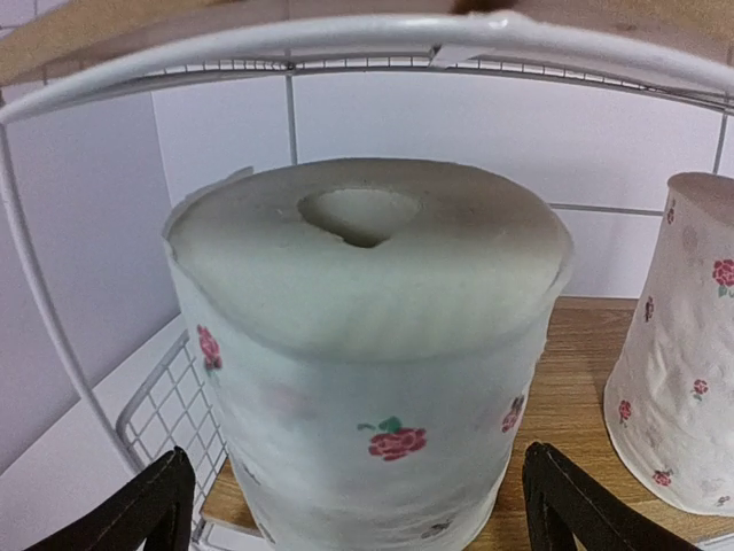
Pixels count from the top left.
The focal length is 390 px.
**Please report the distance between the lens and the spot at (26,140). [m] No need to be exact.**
0.39 metres

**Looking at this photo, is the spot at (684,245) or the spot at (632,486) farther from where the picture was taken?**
The spot at (632,486)

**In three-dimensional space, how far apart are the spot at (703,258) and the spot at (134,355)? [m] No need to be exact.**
0.73 metres

